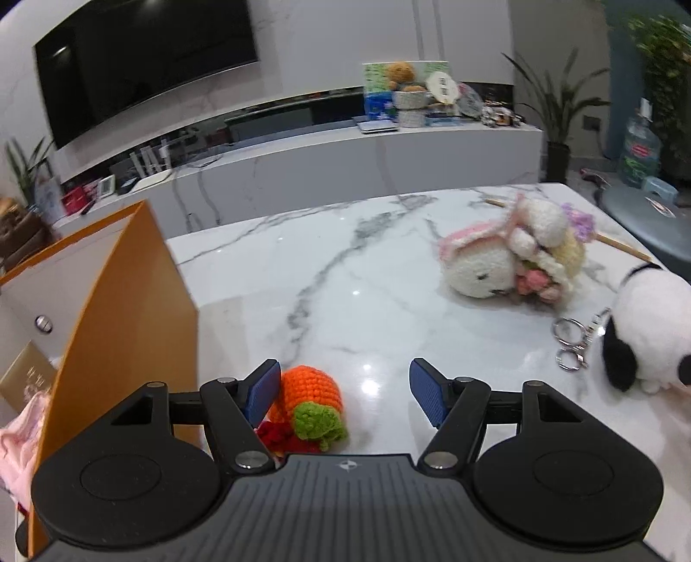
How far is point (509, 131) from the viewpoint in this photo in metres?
1.14

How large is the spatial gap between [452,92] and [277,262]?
51.67 inches

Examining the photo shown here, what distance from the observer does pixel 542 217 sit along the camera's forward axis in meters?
0.19

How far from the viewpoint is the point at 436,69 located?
3.811ft

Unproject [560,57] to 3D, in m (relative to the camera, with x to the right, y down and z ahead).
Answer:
(1.106, -1.199, 1.060)

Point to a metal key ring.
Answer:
(570, 342)

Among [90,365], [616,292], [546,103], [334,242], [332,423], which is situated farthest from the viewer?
[546,103]

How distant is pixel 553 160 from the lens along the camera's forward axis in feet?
4.11

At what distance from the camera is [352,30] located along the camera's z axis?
1058mm

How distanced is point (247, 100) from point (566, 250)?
144.3 cm

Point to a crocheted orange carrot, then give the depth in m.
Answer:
[311,389], 0.149 m

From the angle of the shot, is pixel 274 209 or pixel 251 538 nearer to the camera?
pixel 251 538

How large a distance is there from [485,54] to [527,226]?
1.51 m

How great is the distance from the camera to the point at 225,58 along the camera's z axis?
1.00 meters

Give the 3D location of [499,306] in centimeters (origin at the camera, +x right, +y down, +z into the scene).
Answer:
(12.0, 1.3, 23.4)

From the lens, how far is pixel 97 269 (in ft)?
0.72

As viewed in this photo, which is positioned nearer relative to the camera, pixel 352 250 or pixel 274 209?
pixel 352 250

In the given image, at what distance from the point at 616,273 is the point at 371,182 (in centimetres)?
112.1

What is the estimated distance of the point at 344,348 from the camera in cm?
22.5

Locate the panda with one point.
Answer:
(648,329)

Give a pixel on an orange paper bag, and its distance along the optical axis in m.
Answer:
(130, 303), 0.145 m
